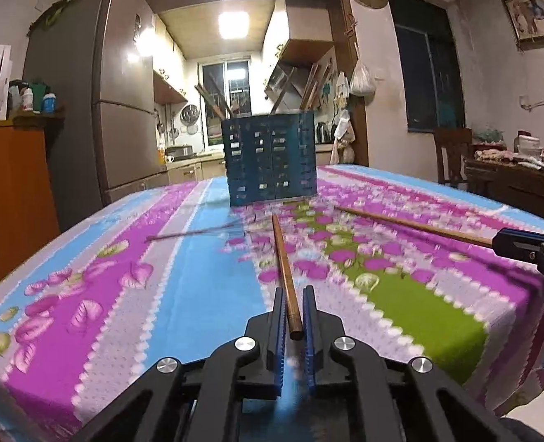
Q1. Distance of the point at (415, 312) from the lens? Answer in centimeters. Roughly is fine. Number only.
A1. 12

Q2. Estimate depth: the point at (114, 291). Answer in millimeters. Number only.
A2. 176

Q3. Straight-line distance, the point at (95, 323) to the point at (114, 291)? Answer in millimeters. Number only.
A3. 44

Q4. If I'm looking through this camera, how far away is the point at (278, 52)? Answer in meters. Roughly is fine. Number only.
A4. 1.92

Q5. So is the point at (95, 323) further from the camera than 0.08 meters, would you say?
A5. yes

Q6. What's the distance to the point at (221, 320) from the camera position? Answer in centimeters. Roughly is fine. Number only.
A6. 14

